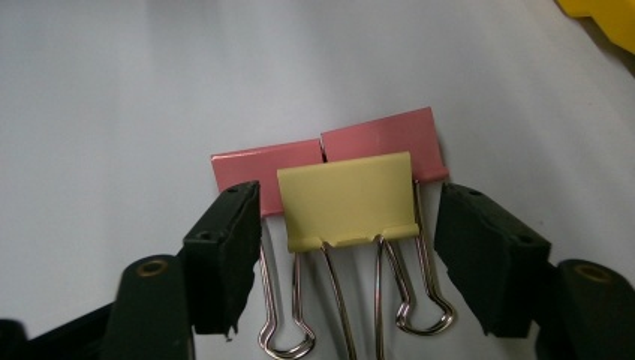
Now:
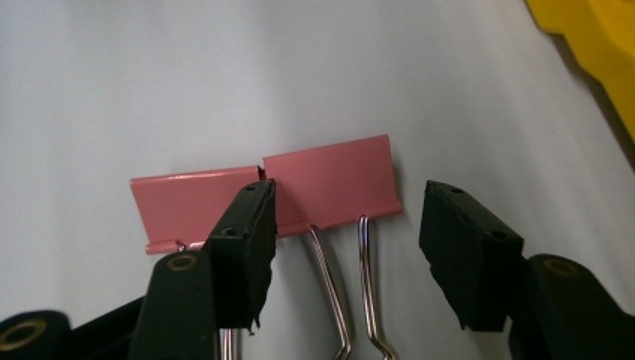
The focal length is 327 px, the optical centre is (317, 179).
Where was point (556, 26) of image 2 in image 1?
[582, 9]
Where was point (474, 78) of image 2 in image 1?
[508, 62]
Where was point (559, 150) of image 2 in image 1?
[598, 118]
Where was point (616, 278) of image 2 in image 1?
out of view
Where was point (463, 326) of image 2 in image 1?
on the gripper
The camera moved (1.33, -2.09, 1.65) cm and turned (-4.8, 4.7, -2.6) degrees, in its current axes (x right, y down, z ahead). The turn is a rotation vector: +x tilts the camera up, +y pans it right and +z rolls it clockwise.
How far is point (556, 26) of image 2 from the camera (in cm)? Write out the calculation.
Match in image 1: (582, 9)
Lens distortion: small
Without the rotation = (582, 9) rotated by (4.8, -4.7, 2.6) degrees = (559, -4)
Shift in y = -4 − 26 = -30 px
Pixels from centre = -4 − 179 = -183 px
Depth = (focal length × move down − pixels from centre × move ahead) ÷ shift = (327 × (-2.09) − (-183) × 1.65) ÷ (-30) = (-683.43 − (-301.95)) ÷ (-30) = -381.48 ÷ (-30) = 12.7 cm
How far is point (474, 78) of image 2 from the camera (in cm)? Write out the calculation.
Match in image 1: (508, 62)
Lens distortion: small
Without the rotation = (508, 62) rotated by (4.8, -4.7, 2.6) degrees = (485, 44)
Shift in y = 44 − 78 = -34 px
Pixels from centre = 44 − 179 = -135 px
Depth = (focal length × move down − pixels from centre × move ahead) ÷ shift = (327 × (-2.09) − (-135) × 1.65) ÷ (-34) = (-683.43 − (-222.75)) ÷ (-34) = -460.68 ÷ (-34) = 13.5 cm
